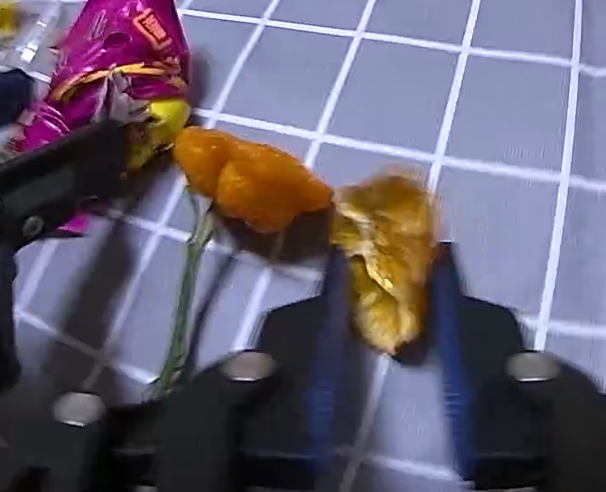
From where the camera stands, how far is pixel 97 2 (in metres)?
0.15

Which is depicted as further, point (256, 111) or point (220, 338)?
point (256, 111)

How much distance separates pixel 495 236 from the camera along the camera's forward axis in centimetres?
12.9

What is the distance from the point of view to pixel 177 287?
14.1 cm

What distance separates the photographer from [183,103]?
0.502 feet

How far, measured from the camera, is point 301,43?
16.5cm

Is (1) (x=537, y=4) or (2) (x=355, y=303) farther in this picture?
(1) (x=537, y=4)

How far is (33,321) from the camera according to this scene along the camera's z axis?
5.69 inches

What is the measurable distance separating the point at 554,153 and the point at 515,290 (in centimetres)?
4.0

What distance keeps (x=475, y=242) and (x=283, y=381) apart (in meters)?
0.07

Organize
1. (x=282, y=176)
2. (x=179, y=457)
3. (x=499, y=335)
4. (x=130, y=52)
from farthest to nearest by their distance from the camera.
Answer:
(x=130, y=52), (x=282, y=176), (x=499, y=335), (x=179, y=457)

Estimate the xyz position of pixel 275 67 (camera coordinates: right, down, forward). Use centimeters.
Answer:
(-0.9, -5.4, 16.3)

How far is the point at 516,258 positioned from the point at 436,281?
25mm

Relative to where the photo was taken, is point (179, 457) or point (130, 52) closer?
point (179, 457)

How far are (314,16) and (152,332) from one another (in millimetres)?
109

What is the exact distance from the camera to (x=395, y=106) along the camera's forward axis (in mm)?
149

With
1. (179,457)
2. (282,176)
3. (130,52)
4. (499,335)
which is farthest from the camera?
(130,52)

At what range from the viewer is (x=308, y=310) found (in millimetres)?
104

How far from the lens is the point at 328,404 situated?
0.09m

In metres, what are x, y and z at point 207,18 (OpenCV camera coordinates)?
(-0.035, -0.076, 0.179)

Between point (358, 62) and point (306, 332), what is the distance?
0.09m

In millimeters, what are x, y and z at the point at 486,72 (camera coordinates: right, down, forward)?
(52, -49, 147)

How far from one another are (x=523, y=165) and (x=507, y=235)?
0.02m
